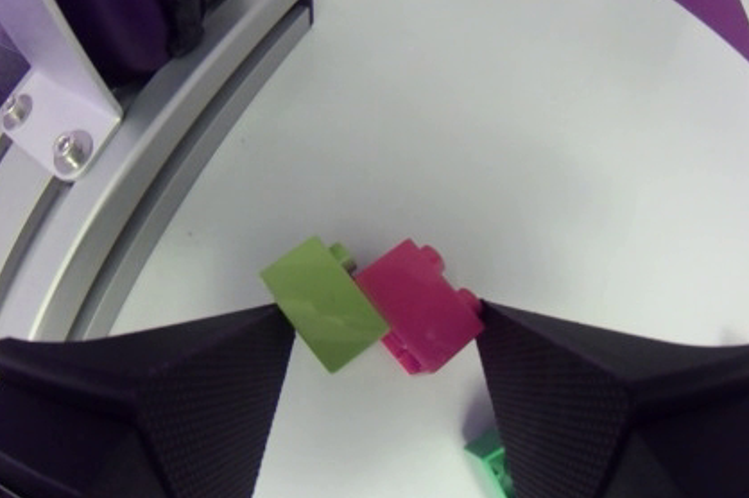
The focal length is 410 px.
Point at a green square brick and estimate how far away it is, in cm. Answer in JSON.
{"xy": [325, 305], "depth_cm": 11.0}
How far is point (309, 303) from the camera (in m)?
0.110
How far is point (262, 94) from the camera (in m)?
0.156
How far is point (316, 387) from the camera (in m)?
0.118
